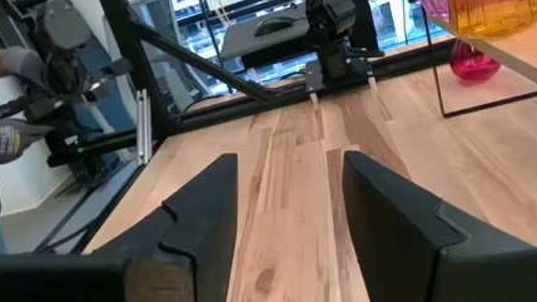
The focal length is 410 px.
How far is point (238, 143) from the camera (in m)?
0.680
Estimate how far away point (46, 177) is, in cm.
319.1
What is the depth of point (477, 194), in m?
0.377
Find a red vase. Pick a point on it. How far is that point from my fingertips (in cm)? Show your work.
Where the fingertips would meet: pixel (292, 170), depth ~ 10.9 cm
Red vase: pixel (475, 67), depth ~ 59.7 cm
Ahead = object depth - fingertip depth = 59.7 - 10.9 = 48.8 cm
Right of the fingertips ~ 31.6 cm
Down from the fingertips ~ -6.8 cm
Total distance = sqrt(ahead**2 + right**2 + down**2) = sqrt(48.8**2 + 31.6**2 + (-6.8)**2) = 58.5 cm
